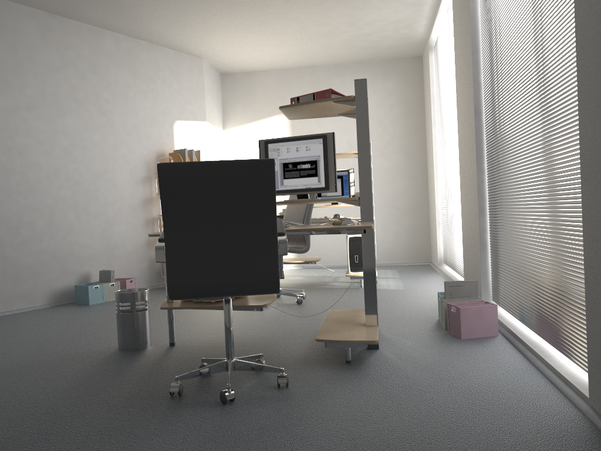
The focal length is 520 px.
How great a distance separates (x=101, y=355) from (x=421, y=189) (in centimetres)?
540

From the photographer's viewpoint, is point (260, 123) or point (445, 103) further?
point (260, 123)

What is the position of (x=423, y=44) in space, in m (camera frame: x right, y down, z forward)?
(1.65, -2.42, 6.97)

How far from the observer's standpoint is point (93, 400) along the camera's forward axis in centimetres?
238

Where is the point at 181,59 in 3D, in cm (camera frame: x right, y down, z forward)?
(-155, -217, 678)

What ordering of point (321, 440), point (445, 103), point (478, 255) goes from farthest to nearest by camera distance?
point (445, 103)
point (478, 255)
point (321, 440)

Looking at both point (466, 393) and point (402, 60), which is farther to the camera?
point (402, 60)

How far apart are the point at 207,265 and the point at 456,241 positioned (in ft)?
12.6

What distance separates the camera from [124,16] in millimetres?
5521

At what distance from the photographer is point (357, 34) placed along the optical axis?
6.42m

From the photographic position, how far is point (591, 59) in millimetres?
1821

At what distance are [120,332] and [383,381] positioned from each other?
5.71ft

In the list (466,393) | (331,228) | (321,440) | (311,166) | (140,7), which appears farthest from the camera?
(140,7)

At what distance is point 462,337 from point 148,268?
13.7 feet

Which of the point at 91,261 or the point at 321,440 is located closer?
the point at 321,440

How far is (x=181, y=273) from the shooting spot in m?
2.24

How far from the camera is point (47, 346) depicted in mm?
3516

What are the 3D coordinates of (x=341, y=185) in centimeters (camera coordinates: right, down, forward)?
(47, -47, 605)

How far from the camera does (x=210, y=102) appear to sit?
7360 millimetres

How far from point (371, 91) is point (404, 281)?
3.12 metres

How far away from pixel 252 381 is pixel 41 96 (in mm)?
4141

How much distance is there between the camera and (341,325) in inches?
122

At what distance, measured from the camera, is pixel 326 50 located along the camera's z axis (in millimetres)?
7013
